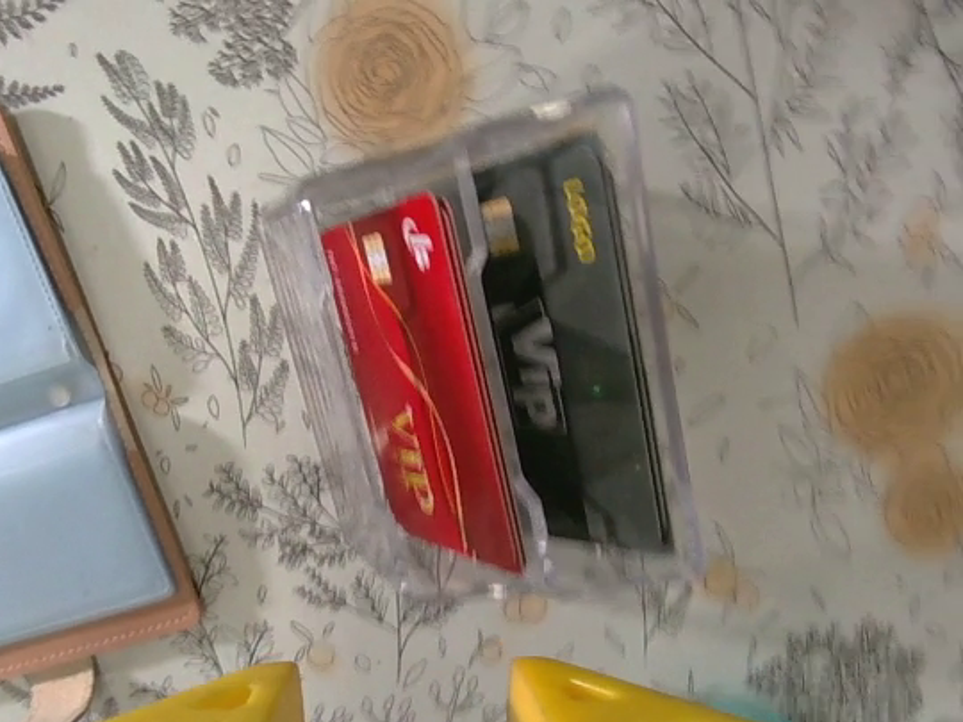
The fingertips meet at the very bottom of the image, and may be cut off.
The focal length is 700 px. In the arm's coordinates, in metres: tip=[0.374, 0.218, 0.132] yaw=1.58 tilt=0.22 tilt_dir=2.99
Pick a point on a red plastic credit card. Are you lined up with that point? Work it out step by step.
Red plastic credit card: at (419, 410)
Going straight down, the gripper lands at: (387, 484)
Offset right in the picture ≈ 0.007 m
Offset up in the picture ≈ 0.022 m
Picture right, in the arm's axes = (cos(yaw), sin(yaw)) = (cos(1.58), sin(1.58)) = (-0.009, 1.000)
Picture up, in the arm's axes = (-sin(yaw), cos(yaw)) = (-1.000, -0.009)
Move = offset right * picture right + offset up * picture up = 0.007 * (-0.009, 1.000) + 0.022 * (-1.000, -0.009) = (-0.022, 0.007) m
Target = tip + move = (0.374, 0.218) + (-0.022, 0.007) = (0.352, 0.225) m
Distance to move = sqrt((-0.022)^2 + 0.007^2) = 0.023 m
Lined up (within 0.02 m)? 0.023 >= 0.02, so no
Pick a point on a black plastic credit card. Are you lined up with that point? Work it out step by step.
Black plastic credit card: at (580, 384)
Going straight down, the gripper lands at: (387, 484)
Offset right in the picture ≈ 0.042 m
Offset up in the picture ≈ 0.031 m
Picture right, in the arm's axes = (cos(yaw), sin(yaw)) = (cos(1.58), sin(1.58)) = (-0.009, 1.000)
Picture up, in the arm's axes = (-sin(yaw), cos(yaw)) = (-1.000, -0.009)
Move = offset right * picture right + offset up * picture up = 0.042 * (-0.009, 1.000) + 0.031 * (-1.000, -0.009) = (-0.031, 0.042) m
Target = tip + move = (0.374, 0.218) + (-0.031, 0.042) = (0.343, 0.260) m
Distance to move = sqrt((-0.031)^2 + 0.042^2) = 0.052 m
Lined up (within 0.02 m)? 0.052 >= 0.02, so no
